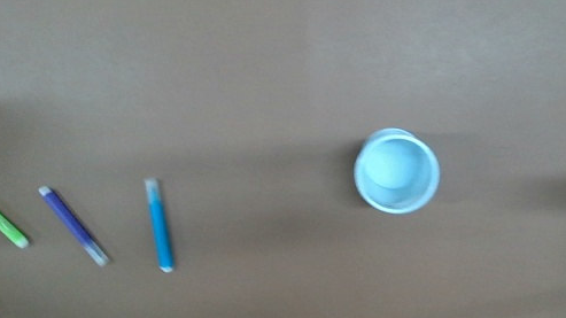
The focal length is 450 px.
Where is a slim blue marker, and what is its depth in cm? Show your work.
Position in the image: (51, 196)
Edges: (42, 187), (105, 263)
Size in pixels = √((105 − 42)² + (263 − 187)²) = 99 px
Physical size ≈ 13.7 cm
Depth = focal length × physical size ÷ size in pixels = 450 × 13.7 ÷ 99 = 62.3 cm
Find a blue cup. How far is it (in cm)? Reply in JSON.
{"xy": [397, 168], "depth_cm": 57.4}
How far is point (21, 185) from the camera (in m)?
0.63
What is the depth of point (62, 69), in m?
0.59
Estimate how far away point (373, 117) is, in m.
0.58
